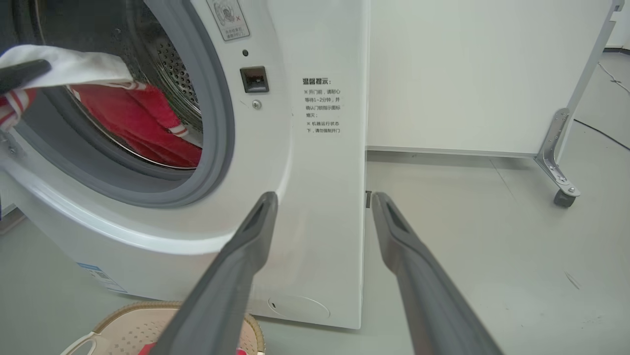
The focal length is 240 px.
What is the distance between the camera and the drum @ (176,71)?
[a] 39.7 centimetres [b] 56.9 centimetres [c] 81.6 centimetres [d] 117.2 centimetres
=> b
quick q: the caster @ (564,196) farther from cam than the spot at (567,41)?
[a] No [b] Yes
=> b
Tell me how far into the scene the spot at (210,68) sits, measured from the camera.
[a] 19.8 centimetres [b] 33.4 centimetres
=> a
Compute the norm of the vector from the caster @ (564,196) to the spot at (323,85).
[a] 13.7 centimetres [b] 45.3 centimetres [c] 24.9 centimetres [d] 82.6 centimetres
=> d
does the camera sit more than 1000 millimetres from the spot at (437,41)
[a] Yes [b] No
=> b
